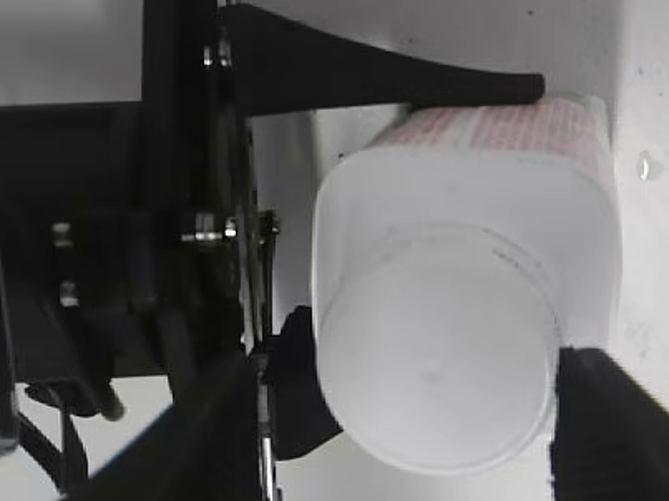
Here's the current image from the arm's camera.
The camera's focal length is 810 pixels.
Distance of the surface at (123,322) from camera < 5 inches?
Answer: no
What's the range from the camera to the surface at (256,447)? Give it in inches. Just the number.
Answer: 4.8
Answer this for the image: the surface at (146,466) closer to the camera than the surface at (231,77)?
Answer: yes
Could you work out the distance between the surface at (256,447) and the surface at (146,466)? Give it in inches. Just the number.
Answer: 1.3
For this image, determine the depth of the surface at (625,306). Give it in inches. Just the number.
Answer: 9.5
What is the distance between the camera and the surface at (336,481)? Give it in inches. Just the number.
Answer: 11.8
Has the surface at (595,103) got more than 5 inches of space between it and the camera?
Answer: yes
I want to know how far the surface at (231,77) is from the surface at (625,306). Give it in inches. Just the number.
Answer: 5.4
